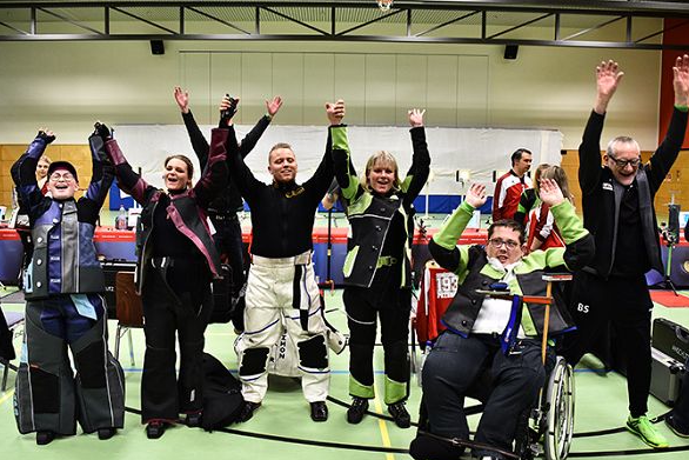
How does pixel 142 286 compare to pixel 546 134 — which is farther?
pixel 546 134

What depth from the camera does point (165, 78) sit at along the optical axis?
611 inches

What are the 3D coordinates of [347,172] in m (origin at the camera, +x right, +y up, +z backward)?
(0.01, 0.30, -2.97)

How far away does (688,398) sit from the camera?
117 inches

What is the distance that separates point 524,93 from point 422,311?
44.5 ft

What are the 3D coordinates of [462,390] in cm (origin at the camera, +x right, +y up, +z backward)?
(50, -68, -250)

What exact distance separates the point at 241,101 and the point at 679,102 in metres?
13.5

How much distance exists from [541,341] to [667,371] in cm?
140

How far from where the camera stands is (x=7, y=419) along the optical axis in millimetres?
3116

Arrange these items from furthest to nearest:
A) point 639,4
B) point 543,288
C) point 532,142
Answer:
point 532,142 → point 639,4 → point 543,288

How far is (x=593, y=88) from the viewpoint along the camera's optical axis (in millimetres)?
15652

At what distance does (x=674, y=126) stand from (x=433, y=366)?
163 cm

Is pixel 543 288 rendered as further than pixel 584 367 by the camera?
No

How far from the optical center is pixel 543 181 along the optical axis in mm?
2552

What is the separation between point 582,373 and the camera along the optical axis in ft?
13.2

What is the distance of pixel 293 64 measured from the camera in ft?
50.5

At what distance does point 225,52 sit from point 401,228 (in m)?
13.7

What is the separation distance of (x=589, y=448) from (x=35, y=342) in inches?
109

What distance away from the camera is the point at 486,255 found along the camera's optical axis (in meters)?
2.75

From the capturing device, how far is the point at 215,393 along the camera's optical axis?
3234 millimetres

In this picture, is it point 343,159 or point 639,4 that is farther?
point 639,4

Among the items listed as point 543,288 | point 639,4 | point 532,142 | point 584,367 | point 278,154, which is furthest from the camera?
point 532,142

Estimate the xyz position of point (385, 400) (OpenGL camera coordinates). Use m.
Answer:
(0.22, -0.93, -3.19)
